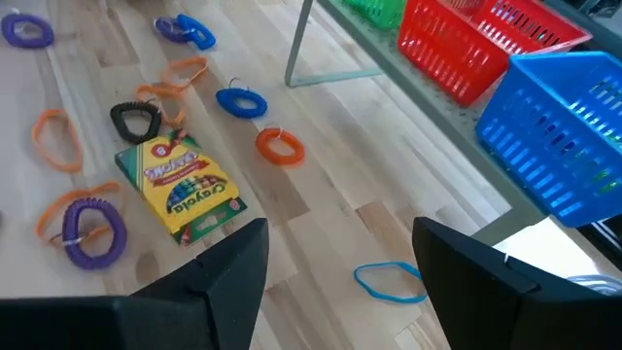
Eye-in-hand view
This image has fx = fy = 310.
Imagine wiping the image blank with a sideways stroke beginning at the right border. Does the orange coil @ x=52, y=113 vanish ahead of the centre point? Answer in JSON.
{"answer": "no"}
Suppose the orange coil gets nudged to the left in the picture; would it end up more centred? Answer in JSON.
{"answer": "no"}
